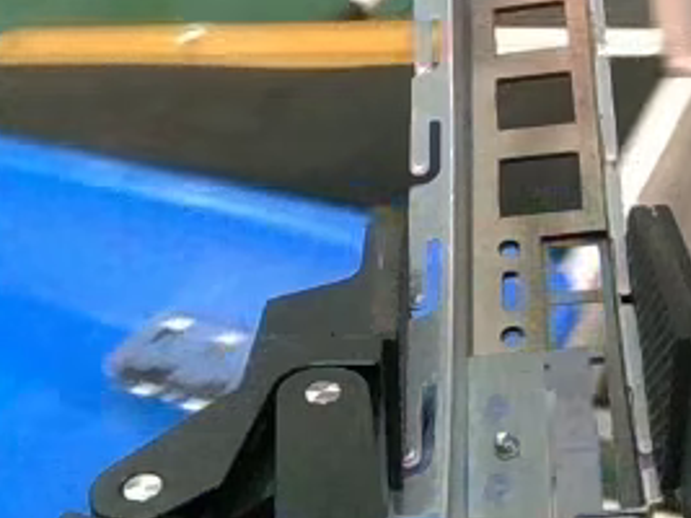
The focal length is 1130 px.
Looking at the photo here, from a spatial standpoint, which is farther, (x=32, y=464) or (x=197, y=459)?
(x=32, y=464)

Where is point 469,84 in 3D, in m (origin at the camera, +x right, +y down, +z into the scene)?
(0.020, -0.028, 0.178)

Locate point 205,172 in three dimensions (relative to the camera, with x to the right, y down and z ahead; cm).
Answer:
(-6.9, -4.4, 58.2)

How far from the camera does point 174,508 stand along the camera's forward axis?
10.7 centimetres

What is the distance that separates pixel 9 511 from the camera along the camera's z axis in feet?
1.278

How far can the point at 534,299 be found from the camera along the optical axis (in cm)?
15.2

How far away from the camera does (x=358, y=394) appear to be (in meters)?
0.120

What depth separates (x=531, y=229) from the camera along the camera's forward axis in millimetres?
158

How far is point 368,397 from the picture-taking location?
0.119 meters

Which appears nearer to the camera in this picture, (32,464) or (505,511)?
(505,511)

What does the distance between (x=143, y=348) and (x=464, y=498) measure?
0.307 meters

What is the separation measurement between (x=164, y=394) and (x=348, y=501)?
31.9 centimetres

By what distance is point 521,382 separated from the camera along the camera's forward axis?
14.5 centimetres

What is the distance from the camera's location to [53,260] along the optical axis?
18.46 inches

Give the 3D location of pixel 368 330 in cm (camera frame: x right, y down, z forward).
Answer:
(0.3, 0.8, 13.5)

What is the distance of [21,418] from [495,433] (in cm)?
31.6

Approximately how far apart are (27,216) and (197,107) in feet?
0.658

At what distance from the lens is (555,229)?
15.8cm

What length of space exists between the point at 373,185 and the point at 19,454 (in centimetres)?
20.8
